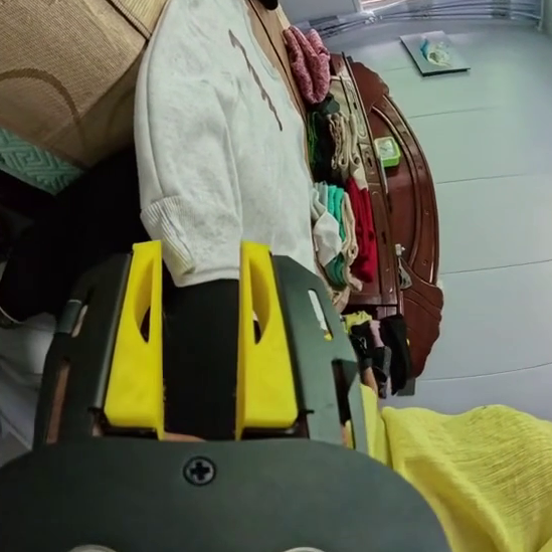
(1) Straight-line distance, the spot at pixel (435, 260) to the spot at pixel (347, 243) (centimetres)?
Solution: 109.6 centimetres
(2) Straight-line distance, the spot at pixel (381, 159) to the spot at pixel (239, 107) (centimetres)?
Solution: 201.0 centimetres
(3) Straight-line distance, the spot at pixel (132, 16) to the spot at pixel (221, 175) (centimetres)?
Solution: 25.1 centimetres
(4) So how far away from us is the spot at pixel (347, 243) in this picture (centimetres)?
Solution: 130.6 centimetres
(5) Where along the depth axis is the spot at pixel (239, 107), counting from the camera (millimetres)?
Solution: 510 millimetres
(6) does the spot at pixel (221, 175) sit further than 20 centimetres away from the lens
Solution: yes
